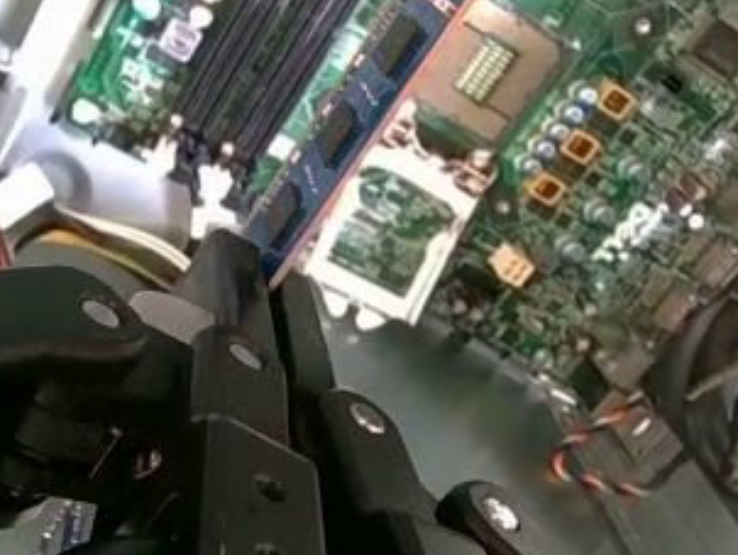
Q1. Does pixel (311, 541) lie farther from the camera than pixel (81, 130)?
A. No
B. Yes
A1. A.

Q2. I'd like to know which is nearer the camera: pixel (113, 343) or pixel (399, 162).
A. pixel (399, 162)
B. pixel (113, 343)
A2. B.

Q3. What's the depth of pixel (28, 282) in this frame?
A. 0.10 m
B. 0.21 m
A3. A.

Q4. What's the length of the vector from pixel (248, 84) to pixel (28, 282)?
A. 0.23 m
B. 0.32 m
C. 0.16 m
D. 0.12 m
A4. A.

Q5. distance camera pixel (248, 84)
A. 1.24 m
B. 2.44 m
C. 0.32 m
D. 0.63 m
A5. C.

Q6. I need to know: is pixel (284, 411) over 0.06 m from the camera?
A. No
B. Yes
A6. B.

